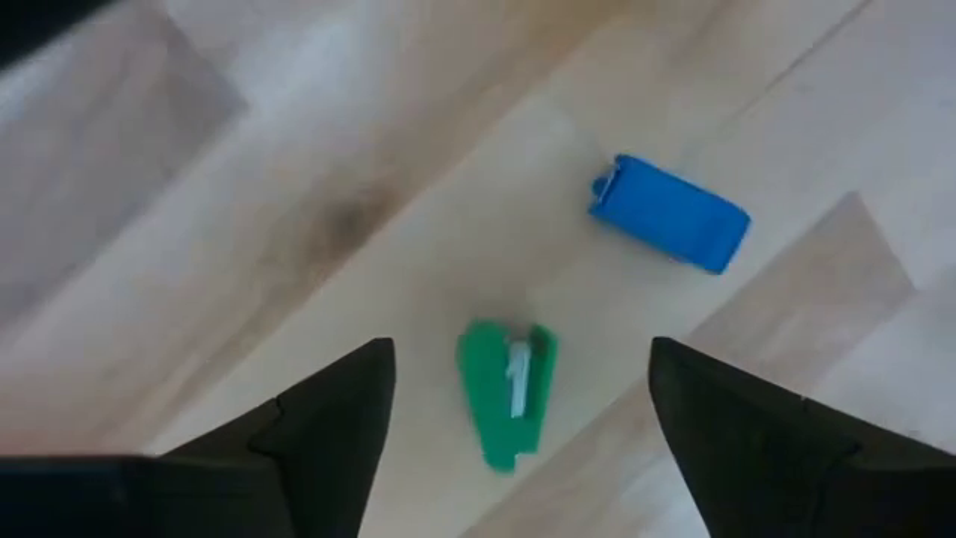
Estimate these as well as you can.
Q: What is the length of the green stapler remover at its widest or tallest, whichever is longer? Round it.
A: 4 centimetres
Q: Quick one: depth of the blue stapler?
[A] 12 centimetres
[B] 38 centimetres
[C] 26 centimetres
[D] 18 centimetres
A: [A] 12 centimetres
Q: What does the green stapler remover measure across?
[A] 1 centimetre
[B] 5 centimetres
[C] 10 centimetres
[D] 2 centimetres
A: [D] 2 centimetres
